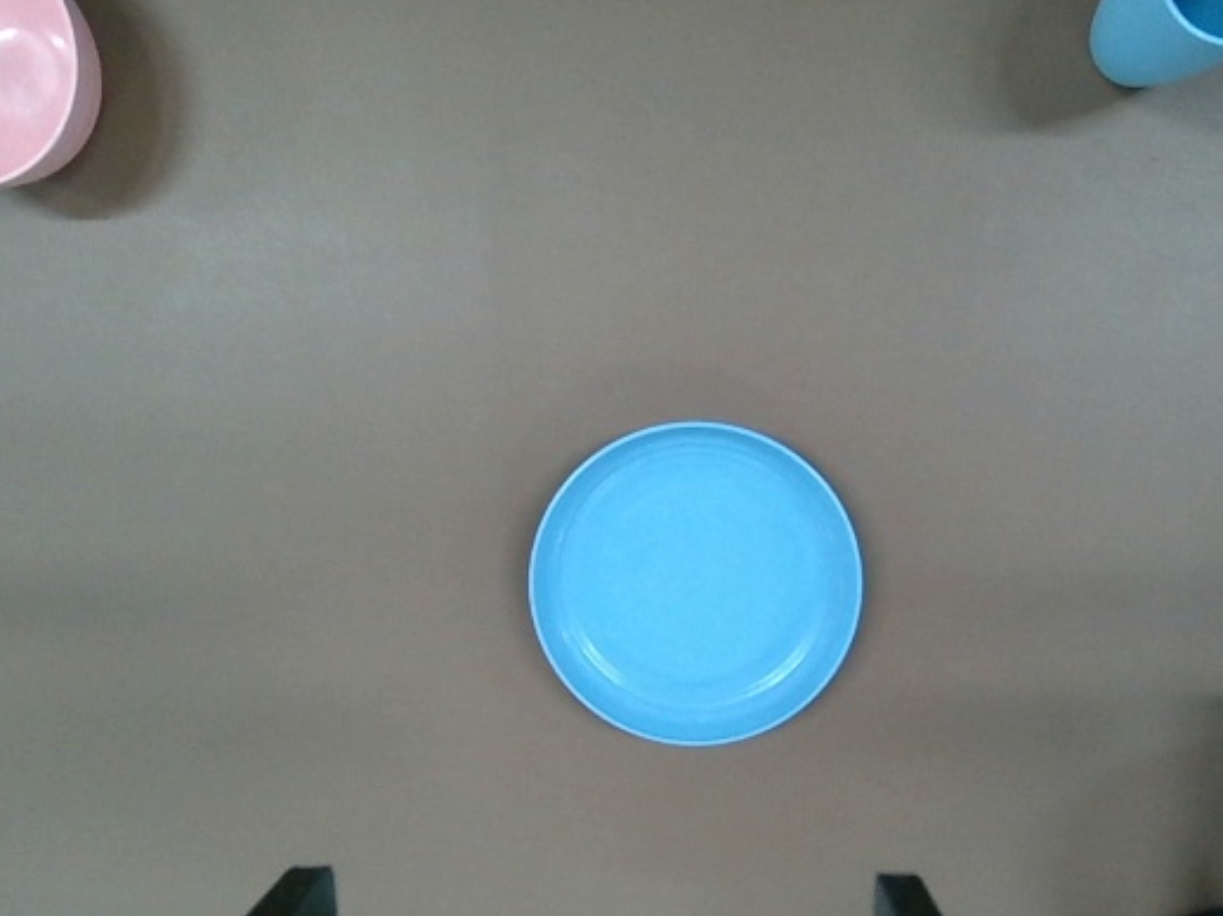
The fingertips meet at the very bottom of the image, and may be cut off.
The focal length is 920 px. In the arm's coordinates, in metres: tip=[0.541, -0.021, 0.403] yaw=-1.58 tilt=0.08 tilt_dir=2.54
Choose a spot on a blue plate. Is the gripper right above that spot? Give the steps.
Blue plate: at (697, 565)
Going straight down, the gripper lands at: (677, 543)
Offset right in the image ≈ 0.012 m
Offset up in the image ≈ -0.014 m
Image right, in the arm's axes = (cos(yaw), sin(yaw)) = (cos(-1.58), sin(-1.58)) = (-0.009, -1.000)
Image up, in the arm's axes = (-sin(yaw), cos(yaw)) = (1.000, -0.009)
Move = offset right × image right + offset up × image up = 0.012 × (-0.009, -1.000) + (-0.014) × (1.000, -0.009) = (-0.014, -0.012) m
New position = tip + move = (0.541, -0.021) + (-0.014, -0.012) = (0.527, -0.033) m
Length of the move = √((-0.014)² + (-0.012)²) = 0.018 m
Lined up (within 0.02 m)? 0.018 < 0.02, so yes
